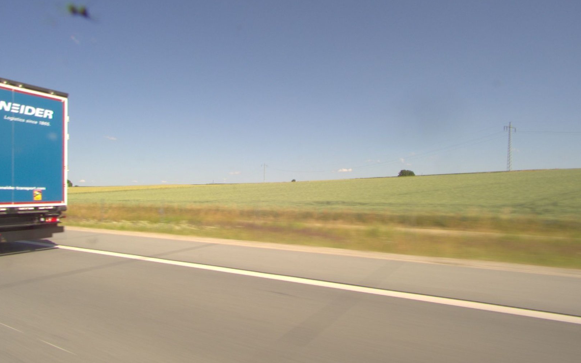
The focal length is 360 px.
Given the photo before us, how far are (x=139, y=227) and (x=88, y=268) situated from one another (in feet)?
30.6

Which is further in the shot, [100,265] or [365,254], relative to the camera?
[365,254]

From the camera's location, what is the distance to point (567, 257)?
355 inches

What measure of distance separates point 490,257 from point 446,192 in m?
38.9

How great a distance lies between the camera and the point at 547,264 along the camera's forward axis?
8252 millimetres

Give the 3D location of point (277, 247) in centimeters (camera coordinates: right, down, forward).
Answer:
(-36, 170, 945)

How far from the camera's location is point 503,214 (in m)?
24.1

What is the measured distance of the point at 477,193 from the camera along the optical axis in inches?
1744

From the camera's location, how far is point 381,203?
3254 cm

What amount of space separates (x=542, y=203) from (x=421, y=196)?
1317 cm

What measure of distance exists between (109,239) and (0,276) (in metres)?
4.67

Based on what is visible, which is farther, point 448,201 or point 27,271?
point 448,201

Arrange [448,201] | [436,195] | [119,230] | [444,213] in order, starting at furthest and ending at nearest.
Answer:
[436,195], [448,201], [444,213], [119,230]

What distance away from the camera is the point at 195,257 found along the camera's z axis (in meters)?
7.90

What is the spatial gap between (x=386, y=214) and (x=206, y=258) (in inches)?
704

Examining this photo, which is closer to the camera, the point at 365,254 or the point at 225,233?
the point at 365,254

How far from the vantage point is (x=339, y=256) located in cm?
822

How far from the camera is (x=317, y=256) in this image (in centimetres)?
820

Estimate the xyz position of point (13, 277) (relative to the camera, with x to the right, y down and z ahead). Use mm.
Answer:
(-4865, 1626, 5947)

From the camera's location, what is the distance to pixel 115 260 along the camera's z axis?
764cm

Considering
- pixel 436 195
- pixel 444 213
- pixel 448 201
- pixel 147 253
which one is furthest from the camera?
pixel 436 195

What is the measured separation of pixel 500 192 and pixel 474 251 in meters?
42.1

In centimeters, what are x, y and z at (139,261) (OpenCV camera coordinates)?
(-324, 166, 741)
